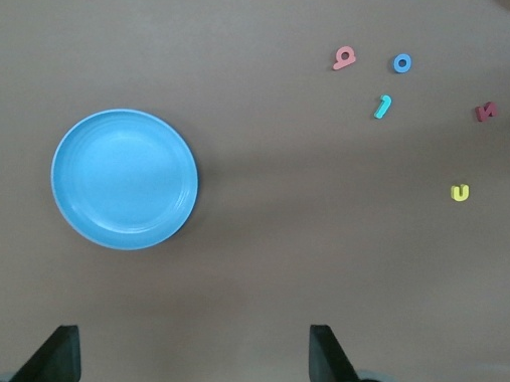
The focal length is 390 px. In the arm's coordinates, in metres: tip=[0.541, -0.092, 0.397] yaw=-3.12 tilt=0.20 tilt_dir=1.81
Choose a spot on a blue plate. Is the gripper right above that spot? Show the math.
Blue plate: pixel (124, 171)
Spot straight below the gripper: (200, 152)
Error right in the image ~ -0.107 m
Error up in the image ~ -0.023 m
Image right, in the arm's axes = (cos(yaw), sin(yaw)) = (cos(-3.12), sin(-3.12)) = (-1.000, -0.022)
Image up, in the arm's axes = (-sin(yaw), cos(yaw)) = (0.022, -1.000)
Move = error right * image right + error up * image up = -0.107 * (-1.000, -0.022) + (-0.023) * (0.022, -1.000) = (0.106, 0.025) m
Target = tip + move = (0.541, -0.092) + (0.106, 0.025) = (0.647, -0.067) m
Length of the move = sqrt(0.106**2 + 0.025**2) = 0.109 m
Lined up (within 0.02 m)? 0.109 >= 0.02, so no
